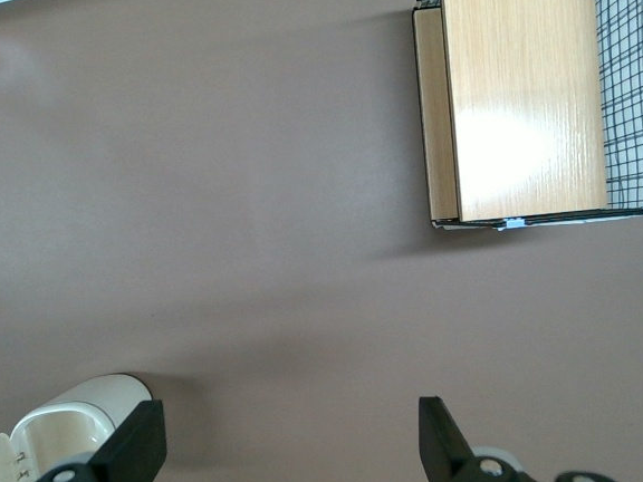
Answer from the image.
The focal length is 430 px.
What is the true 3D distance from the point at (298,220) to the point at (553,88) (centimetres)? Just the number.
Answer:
35.0
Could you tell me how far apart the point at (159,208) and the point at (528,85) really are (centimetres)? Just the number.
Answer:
50.1
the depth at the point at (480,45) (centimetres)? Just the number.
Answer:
45.4
